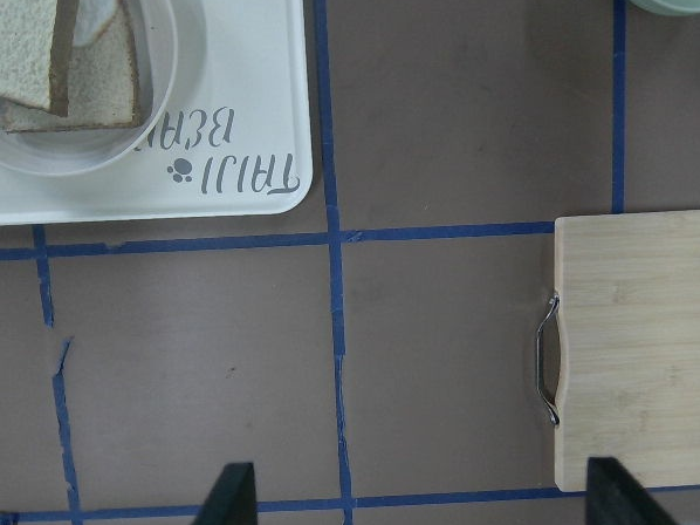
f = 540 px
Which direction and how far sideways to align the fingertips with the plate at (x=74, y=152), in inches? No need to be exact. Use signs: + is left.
10
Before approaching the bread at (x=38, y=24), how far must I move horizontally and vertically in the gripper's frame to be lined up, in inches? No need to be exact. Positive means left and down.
(10, -8)
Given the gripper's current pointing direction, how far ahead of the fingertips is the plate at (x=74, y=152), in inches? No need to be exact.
12
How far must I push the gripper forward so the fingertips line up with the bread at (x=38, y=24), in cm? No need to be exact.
24
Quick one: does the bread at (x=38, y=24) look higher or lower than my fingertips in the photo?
higher
